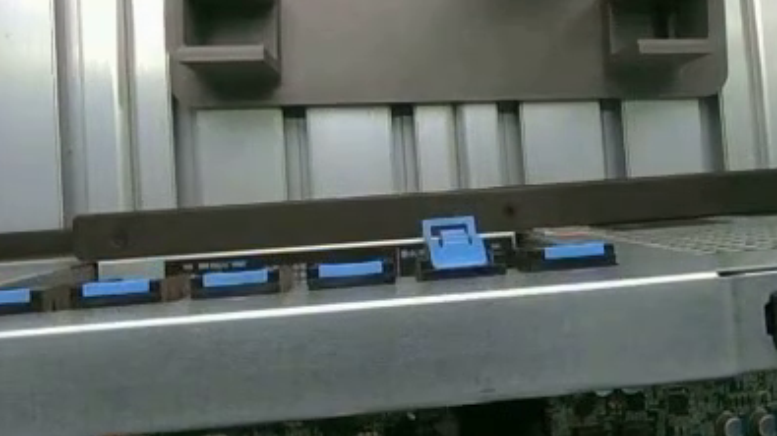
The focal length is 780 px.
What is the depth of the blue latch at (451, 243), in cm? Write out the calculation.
True span ≈ 1.1 cm
Edges: (427, 245), (482, 241)
Apparent span = sqrt((482 - 427)^2 + (245 - 241)^2) = 55 px
Distance = focal length * true span / apparent span = 780 * 1.1 / 55 = 15.6 cm
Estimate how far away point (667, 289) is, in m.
0.123
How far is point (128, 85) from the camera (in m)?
0.285
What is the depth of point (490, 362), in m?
0.119
